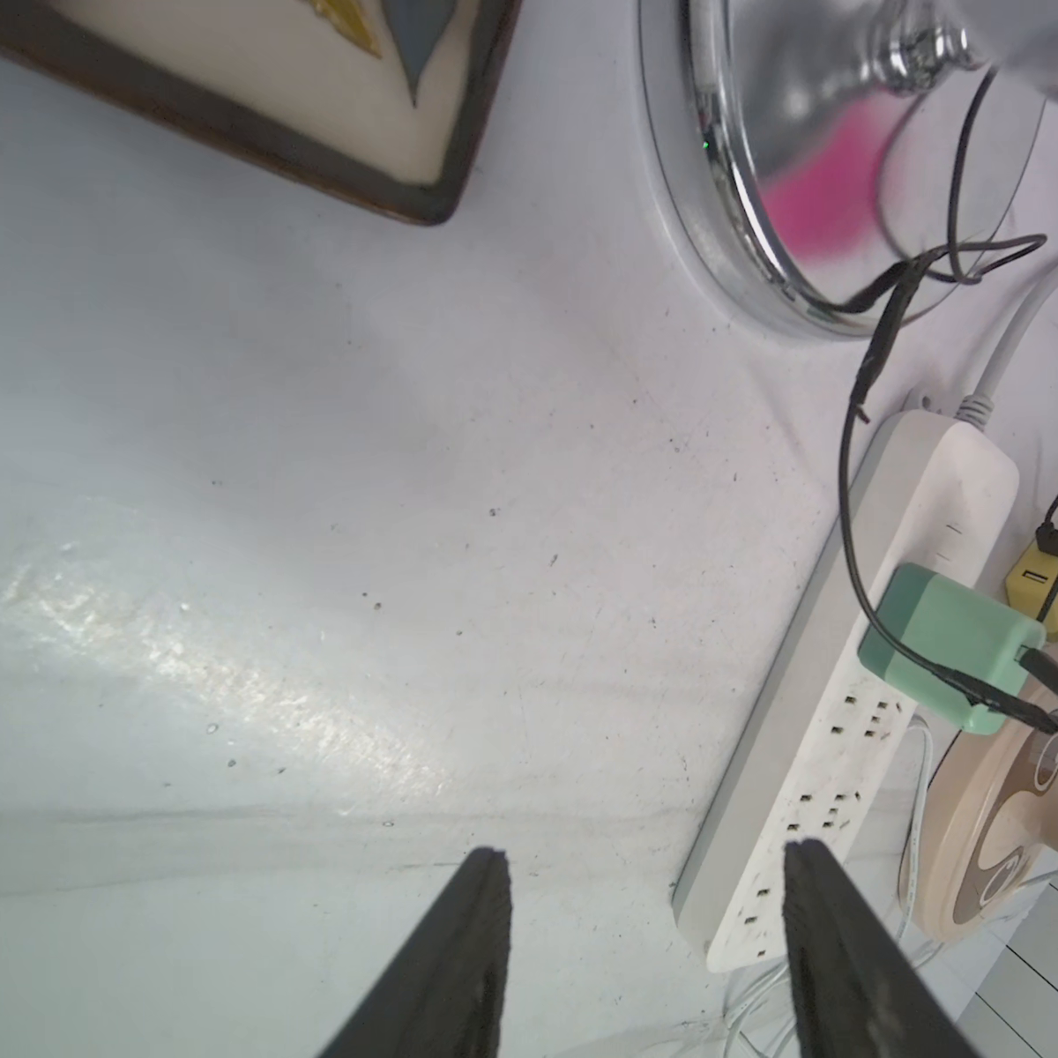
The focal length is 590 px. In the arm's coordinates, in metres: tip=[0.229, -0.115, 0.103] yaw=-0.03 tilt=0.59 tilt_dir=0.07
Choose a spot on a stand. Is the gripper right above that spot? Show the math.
Stand: pixel (776, 137)
Where the gripper would land: (432, 612)
Gap right in the picture ≈ 0.092 m
Gap up in the picture ≈ 0.108 m
Picture right, in the arm's axes = (cos(yaw), sin(yaw)) = (cos(-0.03), sin(-0.03)) = (1.000, -0.030)
Picture up, in the arm's axes = (-sin(yaw), cos(yaw)) = (0.030, 1.000)
Move = gap right × picture right + gap up × picture up = 0.092 × (1.000, -0.030) + 0.108 × (0.030, 1.000) = (0.095, 0.105) m
New position = tip + move = (0.229, -0.115) + (0.095, 0.105) = (0.324, -0.010) m
Length of the move = √(0.095² + 0.105²) = 0.142 m
Lined up (within 0.02 m)? 0.142 ≥ 0.02, so no
